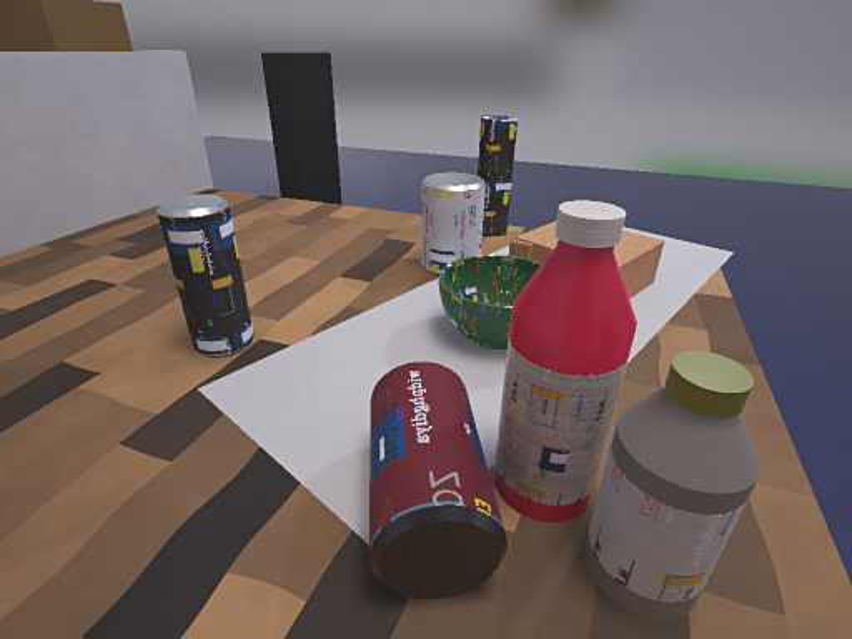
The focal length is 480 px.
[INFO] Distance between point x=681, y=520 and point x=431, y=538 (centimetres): 10.7
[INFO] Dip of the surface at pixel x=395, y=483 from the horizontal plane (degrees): 37
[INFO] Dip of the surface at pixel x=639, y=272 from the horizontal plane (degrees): 90
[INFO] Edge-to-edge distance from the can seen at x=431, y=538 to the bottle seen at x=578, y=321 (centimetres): 1.2
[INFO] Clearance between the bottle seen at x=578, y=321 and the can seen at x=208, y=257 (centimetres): 25.0
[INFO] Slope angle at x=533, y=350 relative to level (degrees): 90
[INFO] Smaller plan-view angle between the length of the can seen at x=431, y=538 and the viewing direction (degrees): 6
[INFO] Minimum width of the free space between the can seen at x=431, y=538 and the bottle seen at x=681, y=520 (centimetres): 4.9
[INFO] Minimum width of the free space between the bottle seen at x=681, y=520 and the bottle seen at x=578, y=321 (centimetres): 1.0
